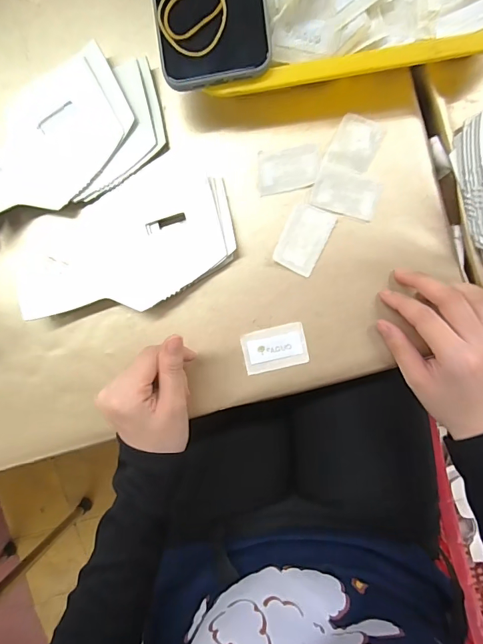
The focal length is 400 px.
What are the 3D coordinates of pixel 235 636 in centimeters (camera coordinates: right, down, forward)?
(-0.4, 20.8, 25.6)

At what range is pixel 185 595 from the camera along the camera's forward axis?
348 millimetres

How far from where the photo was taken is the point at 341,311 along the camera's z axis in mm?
342

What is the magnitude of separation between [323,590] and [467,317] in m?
0.24

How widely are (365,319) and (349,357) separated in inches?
1.38

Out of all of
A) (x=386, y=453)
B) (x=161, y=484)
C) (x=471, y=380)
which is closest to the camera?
(x=471, y=380)

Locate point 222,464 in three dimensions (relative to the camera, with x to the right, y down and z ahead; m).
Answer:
(-0.021, 0.154, 0.422)

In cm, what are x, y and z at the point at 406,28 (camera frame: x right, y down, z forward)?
(12.7, -22.6, 32.0)

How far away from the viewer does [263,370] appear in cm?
34.7

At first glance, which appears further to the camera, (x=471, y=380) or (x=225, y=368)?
(x=225, y=368)

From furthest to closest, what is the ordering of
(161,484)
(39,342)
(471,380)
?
(39,342) → (161,484) → (471,380)

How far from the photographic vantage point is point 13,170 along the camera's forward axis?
335 mm

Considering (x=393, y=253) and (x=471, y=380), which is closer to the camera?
(x=471, y=380)

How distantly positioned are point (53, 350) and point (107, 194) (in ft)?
0.49

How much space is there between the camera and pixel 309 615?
0.958 feet

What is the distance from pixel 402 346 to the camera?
0.32m

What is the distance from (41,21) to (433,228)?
0.38m

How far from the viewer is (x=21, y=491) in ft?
3.45

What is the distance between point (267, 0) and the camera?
0.29m

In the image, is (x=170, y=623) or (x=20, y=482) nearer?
(x=170, y=623)

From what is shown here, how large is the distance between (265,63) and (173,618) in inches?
17.37

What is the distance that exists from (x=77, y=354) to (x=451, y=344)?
31.0 cm

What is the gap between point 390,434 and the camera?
0.42 m
